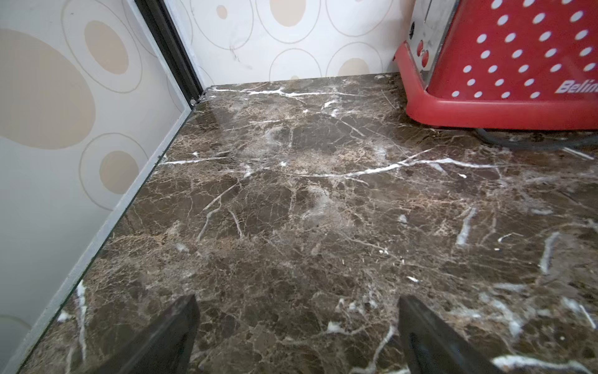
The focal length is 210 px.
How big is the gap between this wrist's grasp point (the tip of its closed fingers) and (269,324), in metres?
0.075

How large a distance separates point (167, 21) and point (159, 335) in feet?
1.474

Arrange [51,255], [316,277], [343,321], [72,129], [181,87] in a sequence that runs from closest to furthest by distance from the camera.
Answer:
1. [343,321]
2. [316,277]
3. [51,255]
4. [72,129]
5. [181,87]

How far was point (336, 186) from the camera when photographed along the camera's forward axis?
8.76 inches

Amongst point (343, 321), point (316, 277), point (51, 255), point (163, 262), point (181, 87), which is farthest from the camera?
point (181, 87)

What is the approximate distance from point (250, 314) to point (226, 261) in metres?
0.048

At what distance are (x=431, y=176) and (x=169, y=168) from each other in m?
0.309

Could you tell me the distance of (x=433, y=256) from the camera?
16.9 centimetres

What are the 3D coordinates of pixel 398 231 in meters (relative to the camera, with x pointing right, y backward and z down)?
(0.090, -0.184, 0.037)

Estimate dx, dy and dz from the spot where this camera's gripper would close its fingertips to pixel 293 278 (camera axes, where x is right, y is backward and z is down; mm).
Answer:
(-3, -75, 20)

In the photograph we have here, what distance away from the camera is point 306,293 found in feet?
0.533

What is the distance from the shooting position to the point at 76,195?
24.5cm

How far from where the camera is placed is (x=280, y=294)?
6.47 inches

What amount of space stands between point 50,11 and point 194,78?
0.667 ft

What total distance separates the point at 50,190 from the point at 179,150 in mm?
131

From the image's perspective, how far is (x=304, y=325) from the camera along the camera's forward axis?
0.493ft

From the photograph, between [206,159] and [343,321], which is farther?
[206,159]

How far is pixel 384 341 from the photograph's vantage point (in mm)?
140

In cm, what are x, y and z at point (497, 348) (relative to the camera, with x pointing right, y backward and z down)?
(12.6, -13.1, 9.5)

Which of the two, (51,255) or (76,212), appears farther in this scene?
(76,212)

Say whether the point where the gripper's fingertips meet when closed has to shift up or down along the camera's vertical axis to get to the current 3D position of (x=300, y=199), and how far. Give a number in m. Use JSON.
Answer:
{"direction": "up", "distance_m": 0.038}

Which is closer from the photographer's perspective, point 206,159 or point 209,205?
point 209,205

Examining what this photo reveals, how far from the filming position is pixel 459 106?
223mm

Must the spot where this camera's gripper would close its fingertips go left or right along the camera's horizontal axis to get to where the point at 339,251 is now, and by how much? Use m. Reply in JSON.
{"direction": "right", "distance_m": 0.036}

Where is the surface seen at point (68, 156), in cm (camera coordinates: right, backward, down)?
(-26.1, -23.9, -3.2)

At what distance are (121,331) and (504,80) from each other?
391 millimetres

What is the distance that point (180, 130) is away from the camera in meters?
0.322
